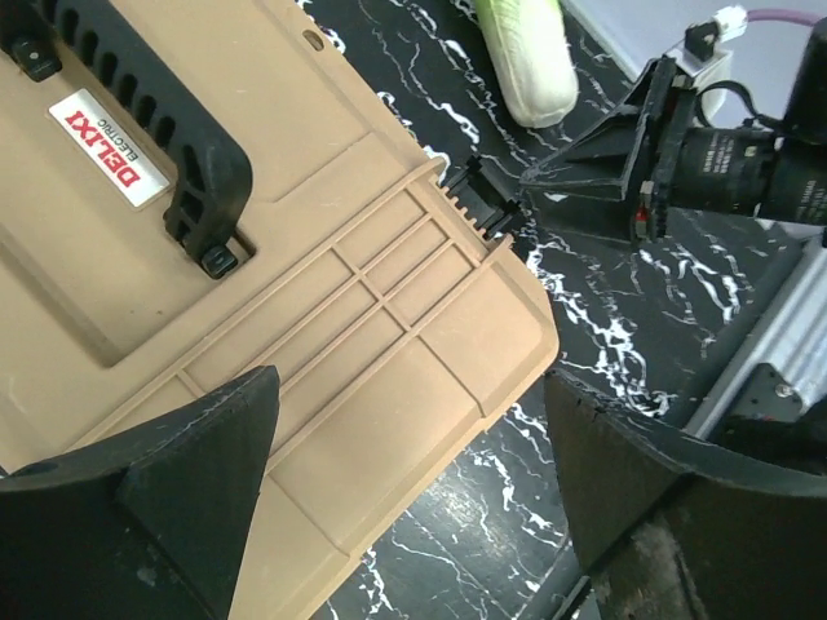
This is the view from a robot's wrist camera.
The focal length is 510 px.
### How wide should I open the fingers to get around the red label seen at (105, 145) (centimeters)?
approx. 1.9 cm

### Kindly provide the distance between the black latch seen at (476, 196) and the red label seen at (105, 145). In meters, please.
approx. 0.219 m

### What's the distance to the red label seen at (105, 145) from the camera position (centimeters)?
approx. 23.0 cm

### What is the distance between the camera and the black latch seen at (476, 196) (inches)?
approx. 13.7 in

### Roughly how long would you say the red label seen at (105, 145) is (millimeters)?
approx. 60 mm

